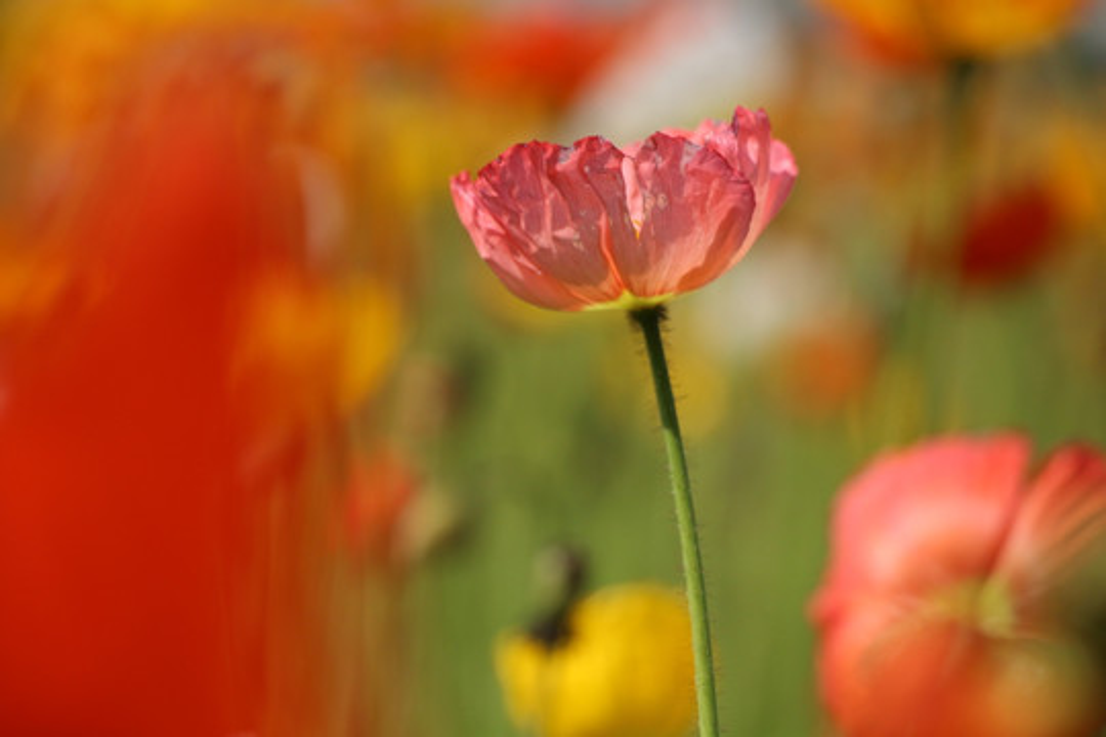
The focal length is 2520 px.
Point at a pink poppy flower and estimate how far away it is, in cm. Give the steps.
Position in the image: (627, 211)
Endpoints: (476, 240), (795, 175)
Apparent size = √((795 − 476)² + (240 − 175)²) = 326 px
Actual size ≈ 7.0 cm
Distance from the camera = focal length × actual size ÷ apparent size = 2520 × 7.0 ÷ 326 = 54.1 cm
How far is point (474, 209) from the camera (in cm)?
53.4
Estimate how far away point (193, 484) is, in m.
0.319
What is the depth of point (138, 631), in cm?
32.0
